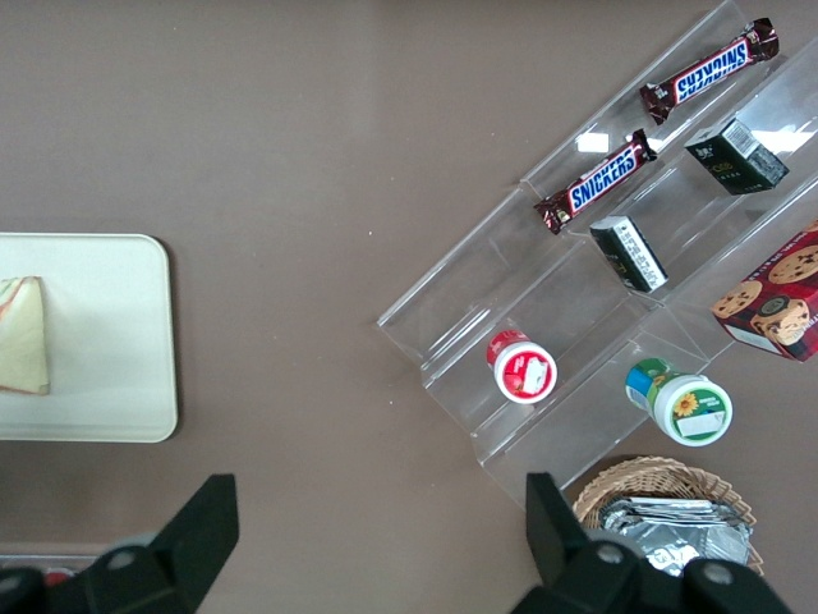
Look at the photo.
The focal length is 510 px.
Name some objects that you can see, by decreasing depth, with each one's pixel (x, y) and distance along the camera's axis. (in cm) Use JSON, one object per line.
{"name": "wicker basket", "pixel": [643, 476], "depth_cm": 60.9}
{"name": "chocolate bar", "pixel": [556, 210], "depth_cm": 50.5}
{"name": "small black box", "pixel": [619, 238], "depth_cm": 43.7}
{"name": "red white container", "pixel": [524, 371], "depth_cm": 40.5}
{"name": "green white container", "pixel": [692, 409], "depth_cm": 37.3}

